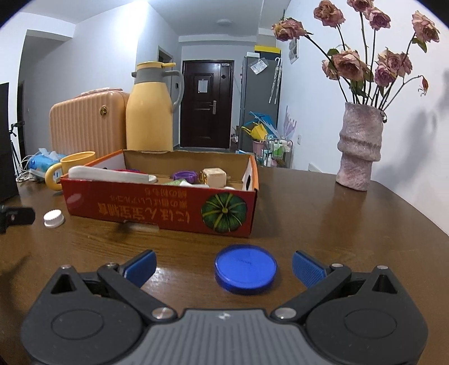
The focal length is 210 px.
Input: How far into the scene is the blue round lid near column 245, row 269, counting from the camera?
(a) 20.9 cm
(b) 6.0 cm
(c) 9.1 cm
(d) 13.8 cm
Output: (a)
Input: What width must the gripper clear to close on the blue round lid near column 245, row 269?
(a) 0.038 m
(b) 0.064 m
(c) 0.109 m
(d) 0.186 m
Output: (b)
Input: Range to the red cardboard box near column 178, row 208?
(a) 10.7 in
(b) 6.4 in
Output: (a)
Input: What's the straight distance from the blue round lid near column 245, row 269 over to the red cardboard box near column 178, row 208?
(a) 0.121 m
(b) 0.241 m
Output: (a)
